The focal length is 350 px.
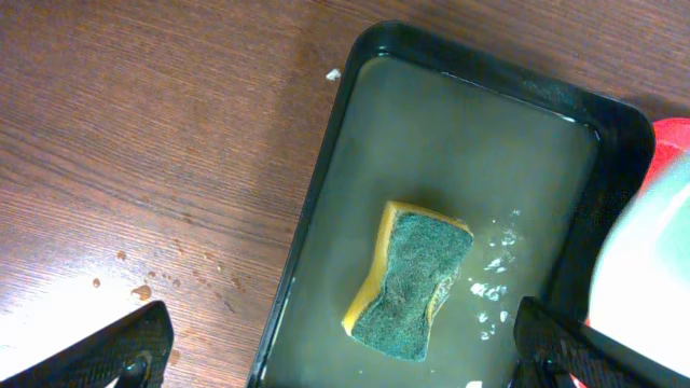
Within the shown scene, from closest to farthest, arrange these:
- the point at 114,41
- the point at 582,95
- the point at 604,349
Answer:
the point at 604,349 → the point at 582,95 → the point at 114,41

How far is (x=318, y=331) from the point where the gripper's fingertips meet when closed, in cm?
16.3

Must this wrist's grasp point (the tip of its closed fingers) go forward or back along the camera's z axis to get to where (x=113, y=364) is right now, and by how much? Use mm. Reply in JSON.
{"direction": "back", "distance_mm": 23}

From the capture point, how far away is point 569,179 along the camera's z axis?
0.243 metres

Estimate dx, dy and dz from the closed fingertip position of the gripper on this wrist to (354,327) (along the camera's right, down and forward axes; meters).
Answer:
(0.006, 0.052, 0.130)

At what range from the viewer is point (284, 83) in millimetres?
233

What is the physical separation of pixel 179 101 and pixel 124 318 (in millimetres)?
186

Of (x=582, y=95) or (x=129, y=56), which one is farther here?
(x=129, y=56)

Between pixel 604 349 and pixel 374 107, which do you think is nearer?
pixel 604 349

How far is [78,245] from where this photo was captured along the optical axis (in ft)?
0.777

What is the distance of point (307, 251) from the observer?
23.9 cm

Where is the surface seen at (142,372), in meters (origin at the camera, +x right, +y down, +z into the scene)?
(-0.048, 0.042, 0.083)

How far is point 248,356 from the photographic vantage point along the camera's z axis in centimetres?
24.9

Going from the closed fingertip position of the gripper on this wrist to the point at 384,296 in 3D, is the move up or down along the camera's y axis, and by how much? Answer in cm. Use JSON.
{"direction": "down", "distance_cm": 3.1}

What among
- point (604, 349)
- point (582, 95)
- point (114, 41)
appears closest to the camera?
point (604, 349)

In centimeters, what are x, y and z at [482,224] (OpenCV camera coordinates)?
(9.5, 2.1, 24.4)

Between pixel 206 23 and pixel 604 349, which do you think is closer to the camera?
pixel 604 349

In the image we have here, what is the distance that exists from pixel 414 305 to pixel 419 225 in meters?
0.051

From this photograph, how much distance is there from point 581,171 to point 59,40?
361 mm

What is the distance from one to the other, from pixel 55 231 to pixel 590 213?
361 mm

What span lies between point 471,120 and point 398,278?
117 mm

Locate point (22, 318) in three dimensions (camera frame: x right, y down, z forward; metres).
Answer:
(-0.224, 0.086, 0.240)

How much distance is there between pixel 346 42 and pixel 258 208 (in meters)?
0.127

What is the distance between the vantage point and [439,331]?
250 mm

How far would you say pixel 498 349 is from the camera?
0.253m

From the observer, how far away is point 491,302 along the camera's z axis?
0.818 ft

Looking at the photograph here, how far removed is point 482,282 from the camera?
24.8 cm
